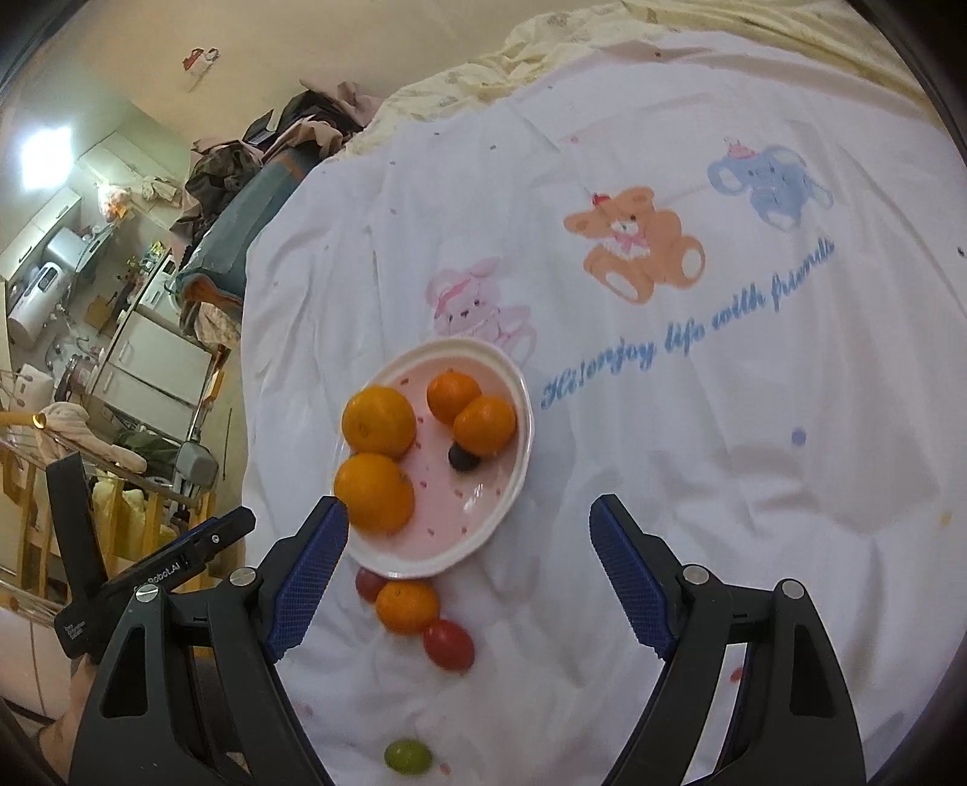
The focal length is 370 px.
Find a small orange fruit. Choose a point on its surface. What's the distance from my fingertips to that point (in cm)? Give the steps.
Where the fingertips would meet: at (472, 505), depth ≈ 12.9 cm
Small orange fruit: at (370, 484), depth ≈ 25.4 cm
Ahead = object depth - fingertip depth = 25.4 - 12.9 = 12.5 cm
Right of the fingertips ≈ -7.1 cm
Down from the fingertips ≈ 2.2 cm
Straight-line distance = √(ahead² + right² + down²) = √(12.5² + (-7.1)² + 2.2²) = 14.5 cm
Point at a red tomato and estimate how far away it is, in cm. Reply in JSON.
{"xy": [448, 645], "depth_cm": 20.1}
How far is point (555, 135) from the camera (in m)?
0.385
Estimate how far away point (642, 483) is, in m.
0.198
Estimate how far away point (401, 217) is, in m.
0.441
